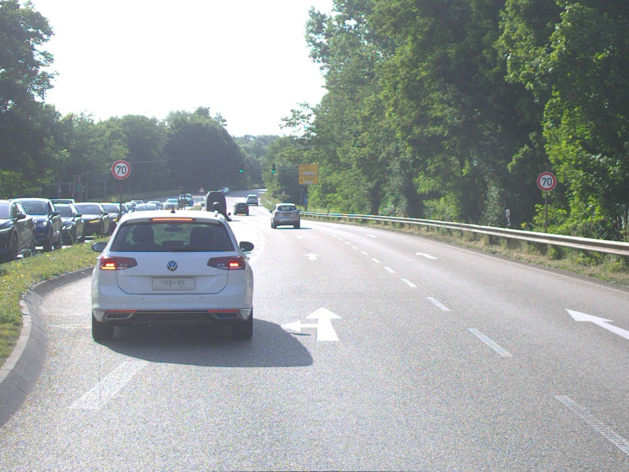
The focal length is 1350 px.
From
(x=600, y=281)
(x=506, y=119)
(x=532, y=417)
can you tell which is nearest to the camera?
(x=532, y=417)

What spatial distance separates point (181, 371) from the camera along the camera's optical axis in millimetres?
12214

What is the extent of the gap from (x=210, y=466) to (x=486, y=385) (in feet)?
13.3

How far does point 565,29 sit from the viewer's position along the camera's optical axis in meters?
45.5

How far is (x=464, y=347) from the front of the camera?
14442mm

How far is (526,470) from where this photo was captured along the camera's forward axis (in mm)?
7856

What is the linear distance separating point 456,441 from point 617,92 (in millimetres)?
30794

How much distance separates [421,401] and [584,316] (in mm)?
8465

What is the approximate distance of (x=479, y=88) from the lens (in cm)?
5519

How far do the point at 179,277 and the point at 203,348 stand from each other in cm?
101

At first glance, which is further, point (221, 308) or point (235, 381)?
point (221, 308)

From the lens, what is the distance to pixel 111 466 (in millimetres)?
7752

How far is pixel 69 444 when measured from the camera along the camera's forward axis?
838 cm

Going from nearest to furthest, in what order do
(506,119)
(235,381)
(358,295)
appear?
(235,381) < (358,295) < (506,119)

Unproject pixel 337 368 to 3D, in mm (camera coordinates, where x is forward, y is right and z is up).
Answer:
(12532, 213, -1222)

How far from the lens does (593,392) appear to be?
11102 millimetres

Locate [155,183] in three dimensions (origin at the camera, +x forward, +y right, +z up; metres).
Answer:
(43.02, -5.08, 1.67)

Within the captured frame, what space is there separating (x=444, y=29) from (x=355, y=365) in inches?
1879

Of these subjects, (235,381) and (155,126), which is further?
(155,126)

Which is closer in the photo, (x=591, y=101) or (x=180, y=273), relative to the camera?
(x=180, y=273)

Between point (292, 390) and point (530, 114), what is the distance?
4768 cm

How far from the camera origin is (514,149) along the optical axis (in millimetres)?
57577

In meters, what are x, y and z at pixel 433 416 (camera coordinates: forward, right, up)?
(9.75, 0.86, -1.29)
